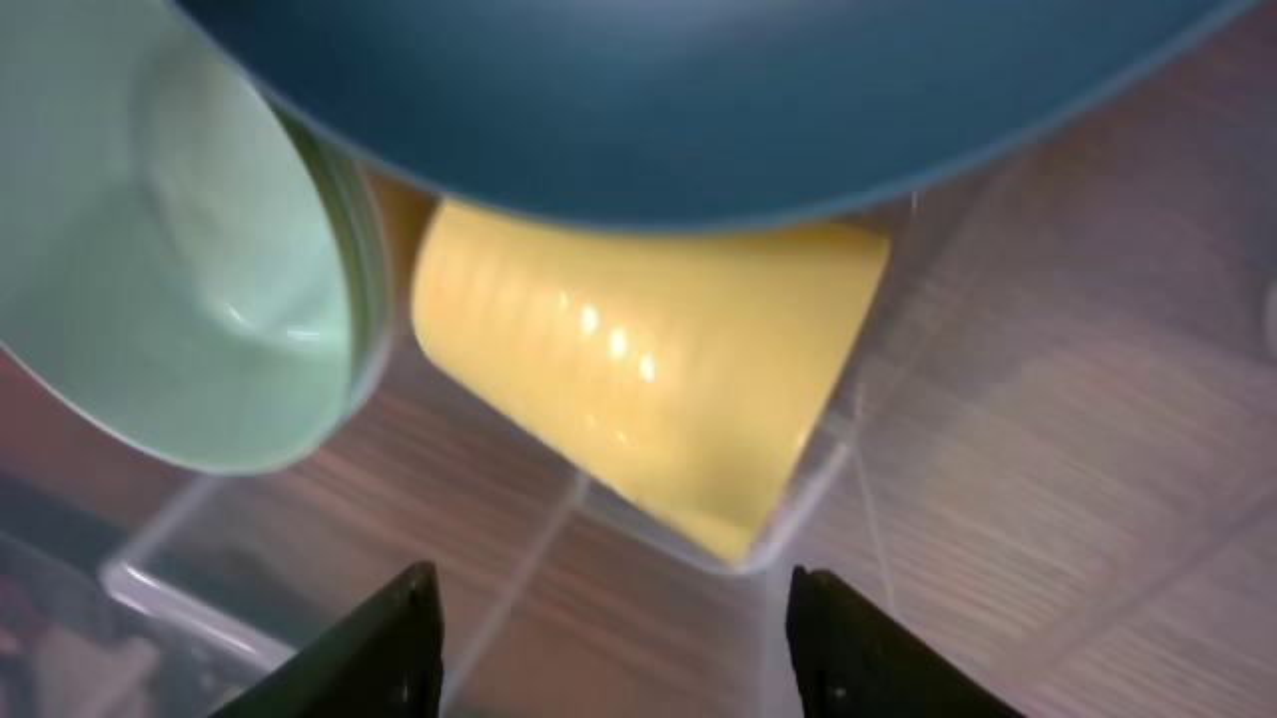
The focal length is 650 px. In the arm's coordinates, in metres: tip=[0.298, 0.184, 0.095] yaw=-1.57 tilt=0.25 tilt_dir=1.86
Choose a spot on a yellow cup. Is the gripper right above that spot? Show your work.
Yellow cup: pixel (649, 369)
Going straight down, the gripper lands at: (672, 465)
Offset right in the picture ≈ -0.006 m
Offset up in the picture ≈ 0.018 m
Picture right, in the arm's axes = (cos(yaw), sin(yaw)) = (cos(-1.57), sin(-1.57)) = (0.001, -1.000)
Picture up, in the arm's axes = (-sin(yaw), cos(yaw)) = (1.000, 0.001)
Move = offset right · picture right + offset up · picture up = -0.006 · (0.001, -1.000) + 0.018 · (1.000, 0.001) = (0.018, 0.006) m
New position = tip + move = (0.298, 0.184) + (0.018, 0.006) = (0.316, 0.190) m
Distance to move = √(0.018² + 0.006²) = 0.019 m
Lined up (within 0.02 m)? 0.019 < 0.02, so yes
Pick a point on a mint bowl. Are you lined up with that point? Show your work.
Mint bowl: pixel (162, 238)
Going straight down, the gripper lands at: (672, 465)
Offset right in the picture ≈ -0.173 m
Offset up in the picture ≈ 0.012 m
Picture right, in the arm's axes = (cos(yaw), sin(yaw)) = (cos(-1.57), sin(-1.57)) = (0.001, -1.000)
Picture up, in the arm's axes = (-sin(yaw), cos(yaw)) = (1.000, 0.001)
Move = offset right · picture right + offset up · picture up = -0.173 · (0.001, -1.000) + 0.012 · (1.000, 0.001) = (0.012, 0.173) m
New position = tip + move = (0.298, 0.184) + (0.012, 0.173) = (0.310, 0.357) m
Distance to move = √(0.012² + 0.173²) = 0.173 m
Lined up (within 0.02 m)? 0.173 ≥ 0.02, so no
